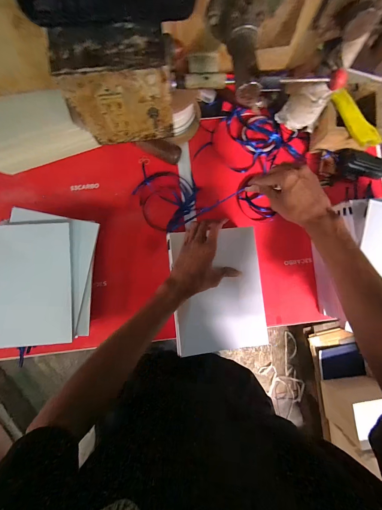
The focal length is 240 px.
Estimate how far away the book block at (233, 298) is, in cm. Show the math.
Endpoints: (223, 228), (233, 350)
Physical size ≈ 23.2 cm
Size in the image = √((233 - 223)² + (350 - 228)²) = 122 px
Distance = focal length · physical size / size in the image = 240 · 23.2 / 122 = 45.6 cm
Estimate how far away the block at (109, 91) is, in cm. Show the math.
Endpoints: (51, 75), (170, 75)
Physical size ≈ 15.1 cm
Size in the image = 170 - 51 = 119 px
Distance = focal length · physical size / size in the image = 240 · 15.1 / 119 = 30.5 cm
